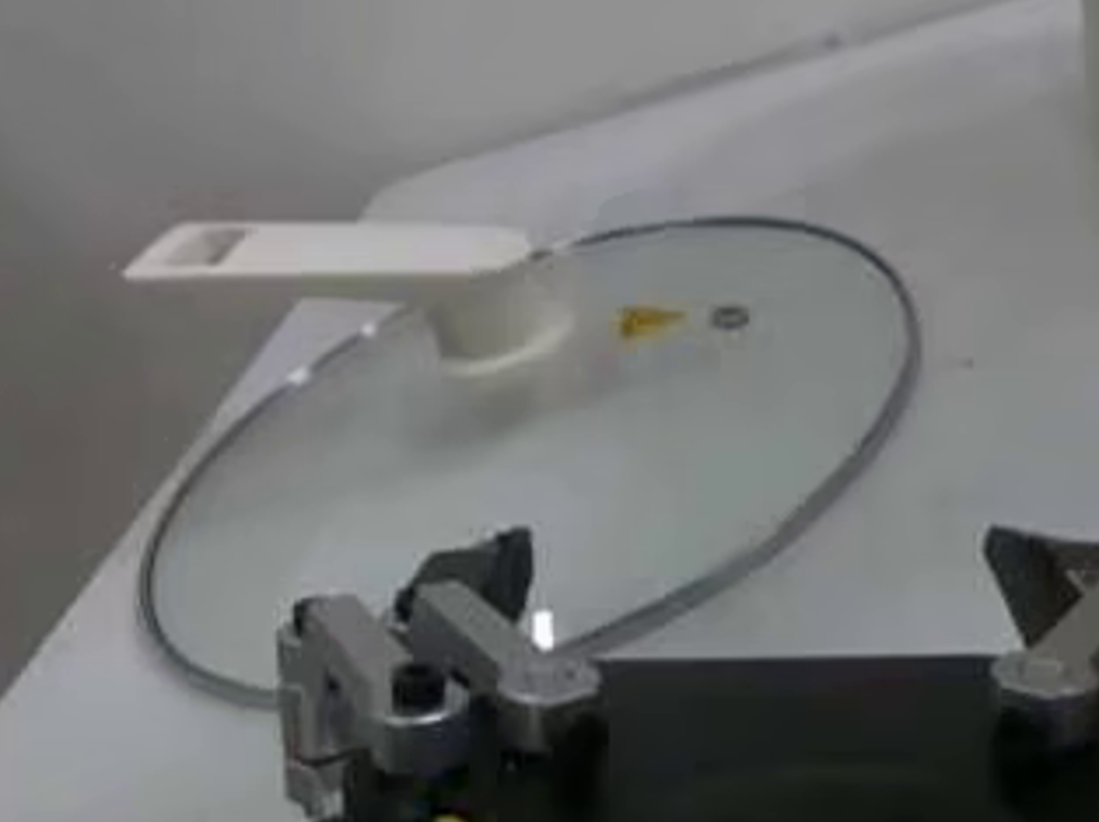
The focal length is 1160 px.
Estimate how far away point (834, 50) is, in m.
0.75
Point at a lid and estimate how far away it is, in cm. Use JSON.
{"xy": [666, 445], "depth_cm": 38.0}
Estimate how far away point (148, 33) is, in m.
0.77
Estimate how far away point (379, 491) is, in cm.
40.8
